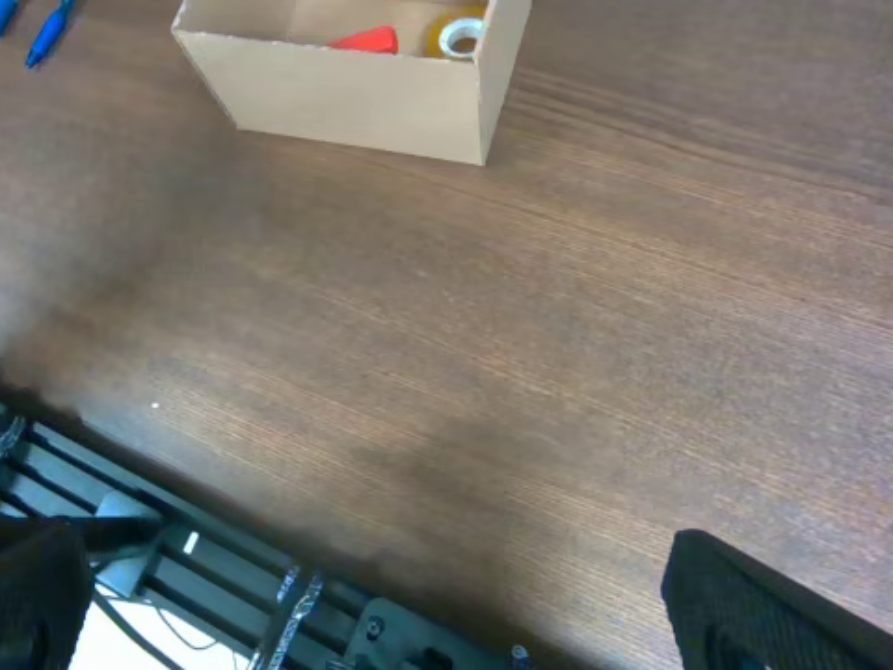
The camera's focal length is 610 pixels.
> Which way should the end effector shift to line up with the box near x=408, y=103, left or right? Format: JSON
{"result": "right"}
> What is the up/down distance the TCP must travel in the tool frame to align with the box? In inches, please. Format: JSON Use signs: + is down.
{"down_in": -1.8}
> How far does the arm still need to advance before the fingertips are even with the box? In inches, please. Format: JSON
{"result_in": 12.2}
